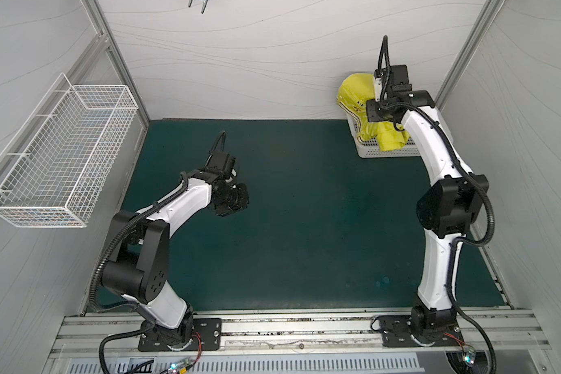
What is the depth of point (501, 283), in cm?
87.4
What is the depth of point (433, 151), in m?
0.59
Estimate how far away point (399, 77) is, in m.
0.72
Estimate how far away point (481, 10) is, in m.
0.92
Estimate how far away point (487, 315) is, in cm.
79.3
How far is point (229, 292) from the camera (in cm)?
81.9
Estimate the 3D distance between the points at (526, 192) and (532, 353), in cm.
39.2
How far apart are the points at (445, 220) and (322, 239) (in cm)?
42.8
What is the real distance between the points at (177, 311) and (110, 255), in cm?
30.5
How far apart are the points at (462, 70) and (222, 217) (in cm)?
95.4
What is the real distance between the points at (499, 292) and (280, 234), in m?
0.63
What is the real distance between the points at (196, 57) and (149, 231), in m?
0.73
